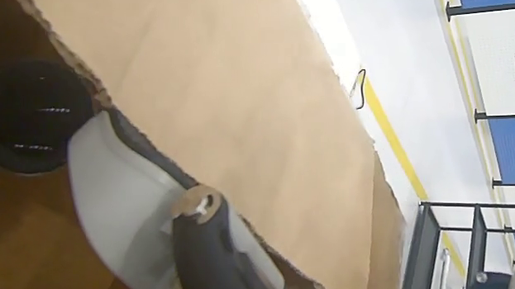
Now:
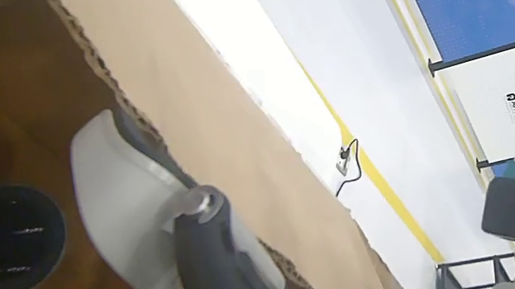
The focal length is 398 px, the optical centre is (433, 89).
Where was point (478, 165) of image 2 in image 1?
[475, 116]
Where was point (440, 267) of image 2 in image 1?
[422, 205]
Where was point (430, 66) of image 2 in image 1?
[447, 9]
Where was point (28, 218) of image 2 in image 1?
[55, 97]
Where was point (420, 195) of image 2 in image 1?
[415, 134]
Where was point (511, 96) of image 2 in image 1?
out of view
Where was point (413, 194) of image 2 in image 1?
[409, 132]
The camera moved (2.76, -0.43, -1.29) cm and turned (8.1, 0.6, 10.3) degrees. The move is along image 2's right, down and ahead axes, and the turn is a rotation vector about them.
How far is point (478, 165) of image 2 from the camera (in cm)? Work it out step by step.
In image 1: (475, 116)
Lens distortion: small
With the camera's turn undone = (475, 116) rotated by (-8.1, -0.6, -10.3) degrees = (481, 165)
Disparity in x = 481 - 478 = 3 px, too small to triangulate
Estimated depth ≈ 416.0 cm
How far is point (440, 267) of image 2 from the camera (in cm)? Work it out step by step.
In image 1: (422, 205)
Lens distortion: small
With the camera's turn undone = (422, 205) rotated by (-8.1, -0.6, -10.3) degrees = (444, 269)
Disparity in x = 444 - 440 = 4 px, too small to triangulate
Estimated depth ≈ 256.0 cm
